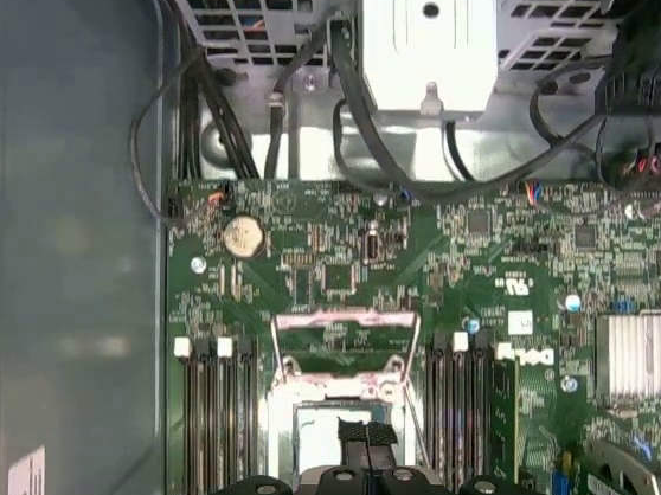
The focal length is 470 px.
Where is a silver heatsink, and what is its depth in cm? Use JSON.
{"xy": [643, 352], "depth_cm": 24.4}
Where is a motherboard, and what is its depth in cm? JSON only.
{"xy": [531, 342], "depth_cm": 25.2}
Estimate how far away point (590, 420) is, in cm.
25.2
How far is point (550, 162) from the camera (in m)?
0.27
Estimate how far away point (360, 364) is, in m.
0.25
